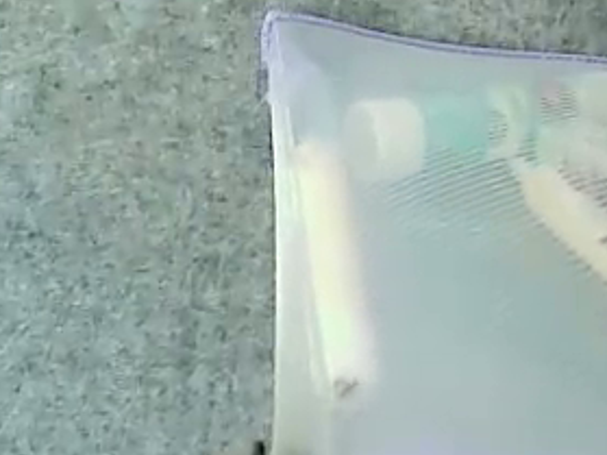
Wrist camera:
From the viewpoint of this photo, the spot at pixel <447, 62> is 287 millimetres away.
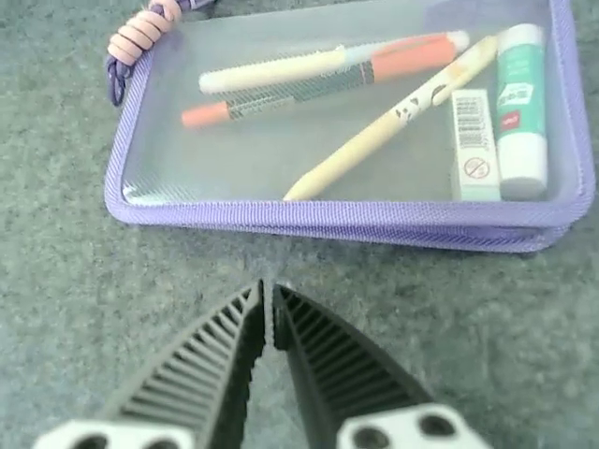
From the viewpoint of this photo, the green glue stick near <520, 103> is 184 millimetres away.
